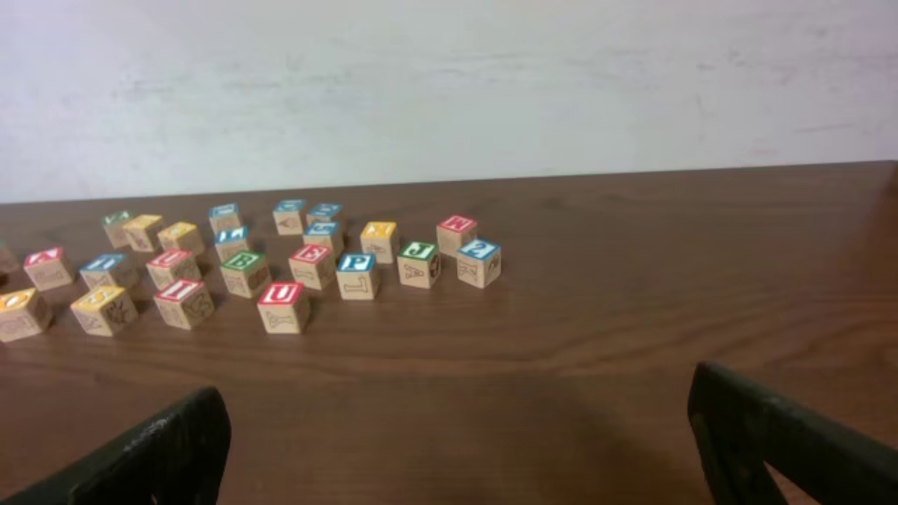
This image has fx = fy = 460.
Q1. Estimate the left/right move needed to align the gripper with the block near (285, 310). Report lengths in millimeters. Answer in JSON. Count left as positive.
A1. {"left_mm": 128}

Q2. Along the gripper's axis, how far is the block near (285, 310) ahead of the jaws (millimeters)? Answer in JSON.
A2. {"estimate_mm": 236}

